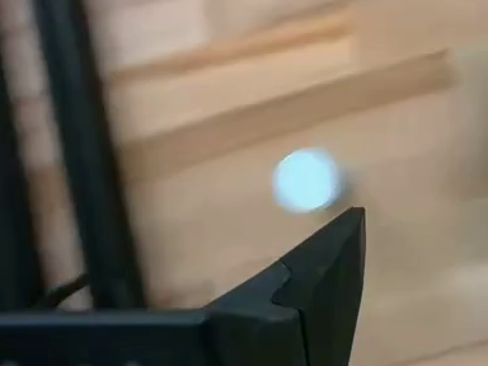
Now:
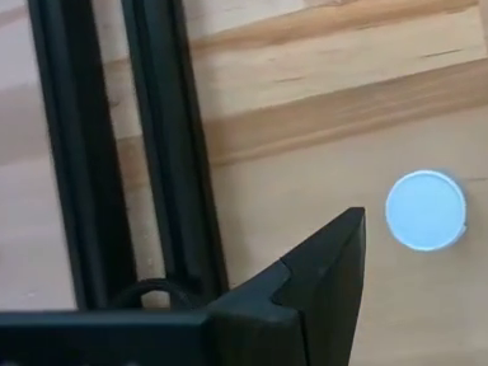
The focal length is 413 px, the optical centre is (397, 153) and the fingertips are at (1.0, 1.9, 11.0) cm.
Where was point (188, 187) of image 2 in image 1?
[104, 201]
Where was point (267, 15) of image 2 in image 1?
[174, 50]
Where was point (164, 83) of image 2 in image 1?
[79, 111]
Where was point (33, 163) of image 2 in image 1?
out of view
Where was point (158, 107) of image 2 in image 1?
[73, 133]
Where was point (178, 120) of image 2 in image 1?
[94, 144]
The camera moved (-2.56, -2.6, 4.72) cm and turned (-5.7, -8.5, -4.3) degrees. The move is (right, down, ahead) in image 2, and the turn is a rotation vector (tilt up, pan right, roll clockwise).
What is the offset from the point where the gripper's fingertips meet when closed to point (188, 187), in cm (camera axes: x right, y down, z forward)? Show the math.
Same point in image 1: (104, 201)
Lens distortion: small
With the camera's turn undone = (104, 201) rotated by (5.7, 8.5, 4.3) degrees = (188, 139)
Parallax in y = 139 - 187 = -48 px
Pixels from centre = 139 - 153 = -14 px
Depth = (focal length × move down - pixels from centre × move ahead) / parallax = (413 × (-2.6) - (-14) × 4.72) / (-48) = (-1073.8 - (-66.08)) / (-48) = -1007.72 / (-48) = 21.0 cm
Right of the camera = (x - centre x) × depth / focal length = (188 - 397) × 21.0 / 413 = -10.6 cm
Down from the camera = (y - centre y) × depth / focal length = (187 - 153) × 21.0 / 413 = 1.7 cm
Offset = (right, down, depth) - fingertips = (-10.6, 1.7, 21.0) - (1.0, 1.9, 11.0) = (-11.6, -0.2, 10.0) cm
Between the fingers? no
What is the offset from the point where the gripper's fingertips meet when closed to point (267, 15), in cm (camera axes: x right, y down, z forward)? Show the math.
Same point in image 1: (174, 50)
Lens distortion: small
With the camera's turn undone = (174, 50) rotated by (5.7, 8.5, 4.3) degrees = (252, -1)
Parallax in y = -1 - 15 = -16 px
Pixels from centre = -1 - 153 = -154 px
Depth = (focal length × move down - pixels from centre × move ahead) / parallax = (413 × (-2.6) - (-154) × 4.72) / (-16) = (-1073.8 - (-726.88)) / (-16) = -346.92 / (-16) = 21.7 cm
Right of the camera = (x - centre x) × depth / focal length = (267 - 397) × 21.7 / 413 = -6.8 cm
Down from the camera = (y - centre y) × depth / focal length = (15 - 153) × 21.7 / 413 = -7.3 cm
Offset = (right, down, depth) - fingertips = (-6.8, -7.3, 21.7) - (1.0, 1.9, 11.0) = (-7.8, -9.2, 10.7) cm
Between the fingers? no
